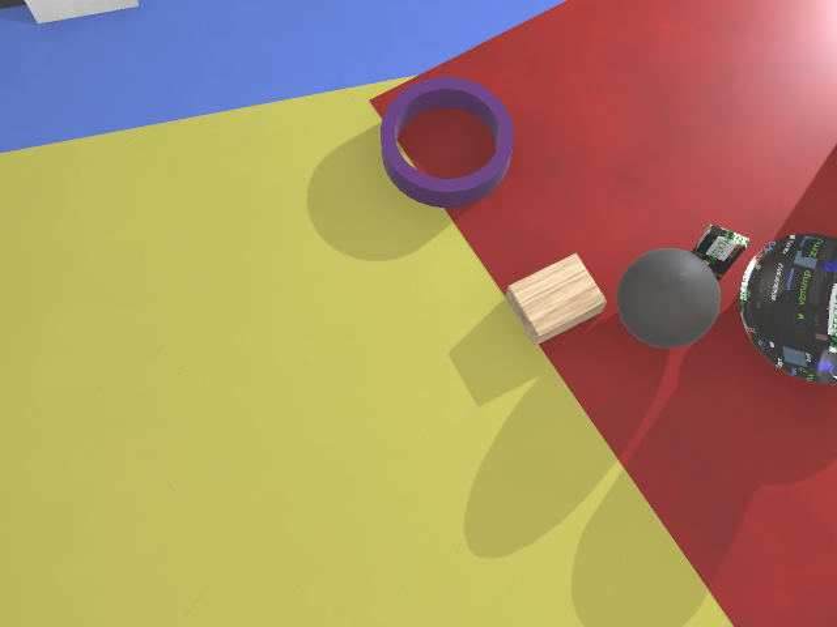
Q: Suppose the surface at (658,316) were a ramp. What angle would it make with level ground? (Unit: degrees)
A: Approx. 51 deg
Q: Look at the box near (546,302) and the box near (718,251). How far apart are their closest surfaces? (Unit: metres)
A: Approx. 0.067 meters
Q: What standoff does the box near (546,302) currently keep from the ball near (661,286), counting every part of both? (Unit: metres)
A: Approx. 0.006 meters
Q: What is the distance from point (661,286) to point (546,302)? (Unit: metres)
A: Approx. 0.079 meters
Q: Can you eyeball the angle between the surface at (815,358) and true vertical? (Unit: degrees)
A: Approx. 63 deg
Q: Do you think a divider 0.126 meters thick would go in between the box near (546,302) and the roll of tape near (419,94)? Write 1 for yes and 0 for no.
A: 0
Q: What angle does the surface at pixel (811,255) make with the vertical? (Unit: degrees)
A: Approx. 45 deg
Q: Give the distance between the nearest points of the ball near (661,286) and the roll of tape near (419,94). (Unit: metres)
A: Approx. 0.115 meters
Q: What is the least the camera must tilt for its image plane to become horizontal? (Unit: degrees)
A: Approx. 21 deg
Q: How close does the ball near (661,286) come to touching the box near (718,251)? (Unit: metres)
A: Approx. 0.007 meters
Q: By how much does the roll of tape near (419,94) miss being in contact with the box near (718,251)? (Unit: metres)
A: Approx. 0.144 meters
